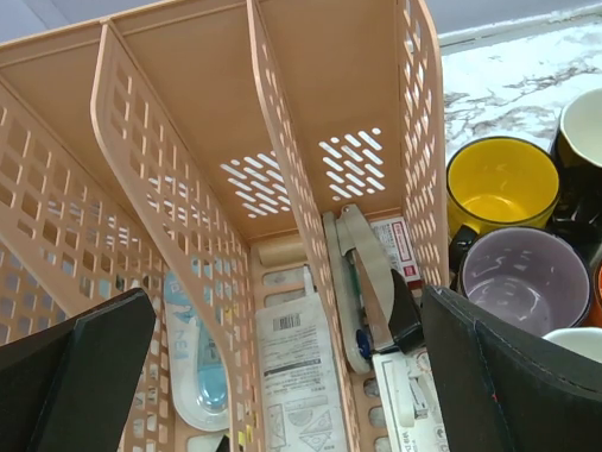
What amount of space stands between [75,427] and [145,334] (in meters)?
0.04

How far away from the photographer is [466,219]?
367mm

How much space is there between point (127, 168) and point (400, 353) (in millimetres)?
246

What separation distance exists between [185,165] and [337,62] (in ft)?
0.42

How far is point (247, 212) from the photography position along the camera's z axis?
426 mm

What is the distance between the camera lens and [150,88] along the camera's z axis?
293mm

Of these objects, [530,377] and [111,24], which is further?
[111,24]

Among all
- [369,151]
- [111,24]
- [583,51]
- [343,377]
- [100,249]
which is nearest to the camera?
[111,24]

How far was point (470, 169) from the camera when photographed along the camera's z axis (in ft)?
1.34

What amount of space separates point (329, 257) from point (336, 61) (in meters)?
0.18

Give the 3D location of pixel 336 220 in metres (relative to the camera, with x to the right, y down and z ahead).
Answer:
(0.033, -0.005, 0.435)

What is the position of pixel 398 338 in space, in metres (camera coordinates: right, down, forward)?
(0.074, 0.086, 0.351)

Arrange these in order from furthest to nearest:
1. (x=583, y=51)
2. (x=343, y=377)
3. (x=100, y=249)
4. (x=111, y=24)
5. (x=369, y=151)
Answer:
1. (x=583, y=51)
2. (x=369, y=151)
3. (x=100, y=249)
4. (x=343, y=377)
5. (x=111, y=24)

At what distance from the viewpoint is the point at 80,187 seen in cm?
34.5

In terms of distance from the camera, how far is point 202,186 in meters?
0.36

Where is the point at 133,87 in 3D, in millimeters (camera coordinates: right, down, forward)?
(-97, -80, 271)

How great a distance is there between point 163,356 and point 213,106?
227 mm

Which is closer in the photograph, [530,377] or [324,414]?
[530,377]

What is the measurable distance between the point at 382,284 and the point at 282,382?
12.0 centimetres

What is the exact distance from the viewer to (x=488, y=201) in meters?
0.44

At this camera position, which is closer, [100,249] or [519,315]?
[100,249]

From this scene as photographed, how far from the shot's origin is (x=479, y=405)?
100 millimetres

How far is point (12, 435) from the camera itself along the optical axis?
7.9cm
